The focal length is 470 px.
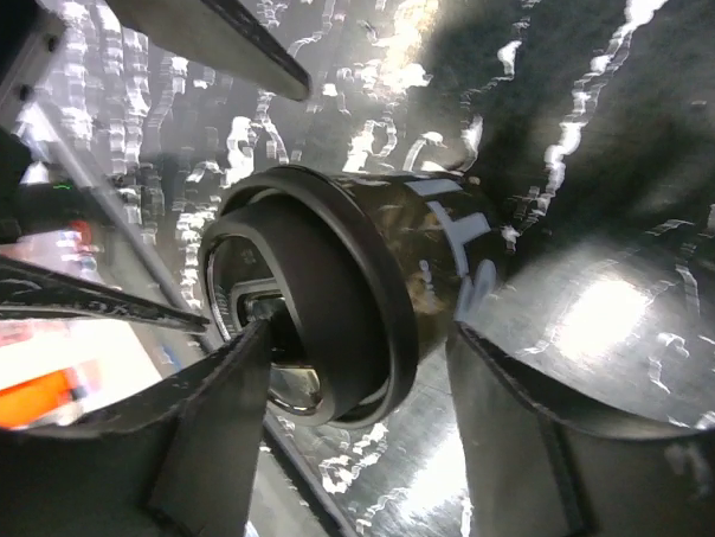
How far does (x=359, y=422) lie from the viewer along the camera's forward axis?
13.9cm

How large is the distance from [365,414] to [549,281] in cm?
10.1

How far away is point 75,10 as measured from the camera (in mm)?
467

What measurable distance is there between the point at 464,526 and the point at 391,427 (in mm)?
68

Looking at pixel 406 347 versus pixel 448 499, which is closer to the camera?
pixel 406 347

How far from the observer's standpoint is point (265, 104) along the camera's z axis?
29.3 cm

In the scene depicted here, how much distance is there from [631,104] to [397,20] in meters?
0.110

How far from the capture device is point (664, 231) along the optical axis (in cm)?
15.7

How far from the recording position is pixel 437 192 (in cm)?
16.3

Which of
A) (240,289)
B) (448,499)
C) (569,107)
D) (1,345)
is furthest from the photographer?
(1,345)

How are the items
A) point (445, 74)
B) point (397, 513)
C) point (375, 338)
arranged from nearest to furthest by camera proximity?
point (375, 338) → point (445, 74) → point (397, 513)

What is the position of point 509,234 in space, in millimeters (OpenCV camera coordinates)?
(65, -15, 198)

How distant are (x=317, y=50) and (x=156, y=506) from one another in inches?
9.42

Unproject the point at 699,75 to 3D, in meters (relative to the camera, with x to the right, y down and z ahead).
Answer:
(0.106, -0.060, 0.140)

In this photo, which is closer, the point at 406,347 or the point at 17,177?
the point at 406,347

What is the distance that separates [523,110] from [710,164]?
0.066 metres

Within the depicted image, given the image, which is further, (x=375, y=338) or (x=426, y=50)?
(x=426, y=50)

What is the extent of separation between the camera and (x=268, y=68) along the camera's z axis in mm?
156

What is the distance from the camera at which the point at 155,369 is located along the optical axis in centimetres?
55.7

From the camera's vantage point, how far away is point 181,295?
45.9cm

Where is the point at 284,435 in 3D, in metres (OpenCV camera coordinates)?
(-0.060, 0.138, 0.384)

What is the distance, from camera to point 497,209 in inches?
7.82

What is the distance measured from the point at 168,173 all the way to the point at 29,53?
0.847 feet
